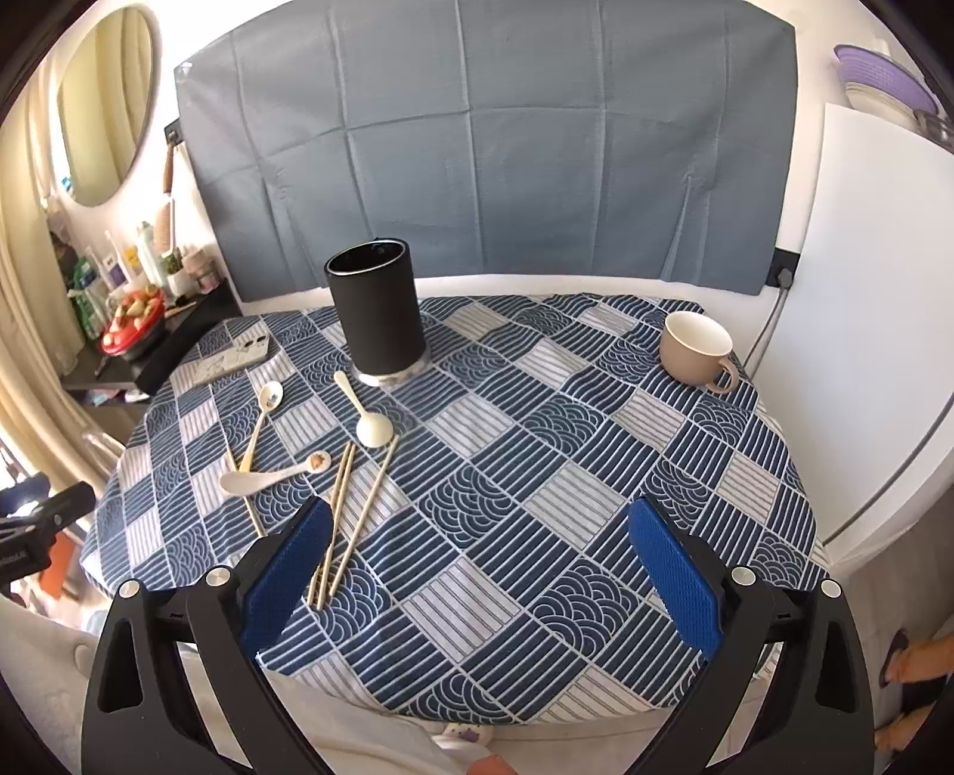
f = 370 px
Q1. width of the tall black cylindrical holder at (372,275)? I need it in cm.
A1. 9.6 centimeters.

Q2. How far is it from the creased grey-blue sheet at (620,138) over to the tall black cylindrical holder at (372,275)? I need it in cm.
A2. 44.6 centimeters.

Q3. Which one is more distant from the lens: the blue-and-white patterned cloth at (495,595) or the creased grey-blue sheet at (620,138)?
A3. The creased grey-blue sheet.

